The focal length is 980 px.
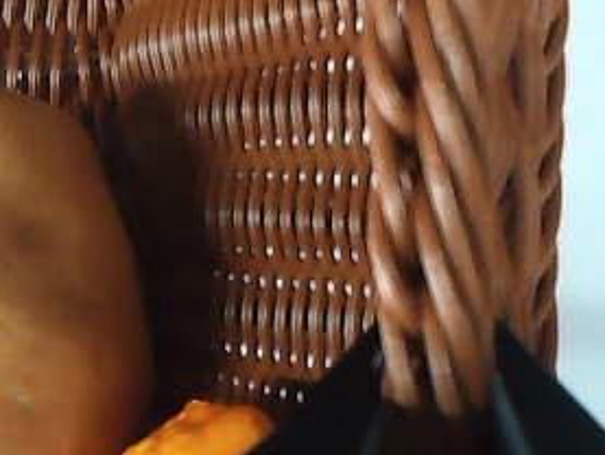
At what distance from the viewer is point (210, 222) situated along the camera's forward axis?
229 mm

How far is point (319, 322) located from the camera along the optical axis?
20.3cm

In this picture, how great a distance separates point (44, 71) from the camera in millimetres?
256

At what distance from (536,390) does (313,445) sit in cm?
2.6

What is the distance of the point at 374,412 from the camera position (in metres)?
0.10

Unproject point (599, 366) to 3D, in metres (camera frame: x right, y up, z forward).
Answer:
(0.088, -0.042, 0.288)

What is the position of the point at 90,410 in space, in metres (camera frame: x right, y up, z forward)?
(-0.042, -0.036, 0.209)

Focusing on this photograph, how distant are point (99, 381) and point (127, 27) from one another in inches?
3.60

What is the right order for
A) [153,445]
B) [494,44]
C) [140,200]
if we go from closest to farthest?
[494,44] → [153,445] → [140,200]

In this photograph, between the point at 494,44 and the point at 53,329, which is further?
the point at 53,329

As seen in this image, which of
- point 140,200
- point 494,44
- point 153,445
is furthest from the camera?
point 140,200

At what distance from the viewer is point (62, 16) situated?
0.26m

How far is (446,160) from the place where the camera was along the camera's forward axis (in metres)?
0.11

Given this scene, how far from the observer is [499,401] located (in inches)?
4.22

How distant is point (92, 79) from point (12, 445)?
0.322 feet

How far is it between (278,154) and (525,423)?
0.12 meters

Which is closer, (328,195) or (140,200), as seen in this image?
(328,195)

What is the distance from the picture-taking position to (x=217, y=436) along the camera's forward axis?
19.3cm

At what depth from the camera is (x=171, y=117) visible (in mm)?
239

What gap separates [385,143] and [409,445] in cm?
3.3

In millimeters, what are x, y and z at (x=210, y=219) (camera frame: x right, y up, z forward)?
(-21, 2, 229)

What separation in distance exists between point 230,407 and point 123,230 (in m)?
0.05
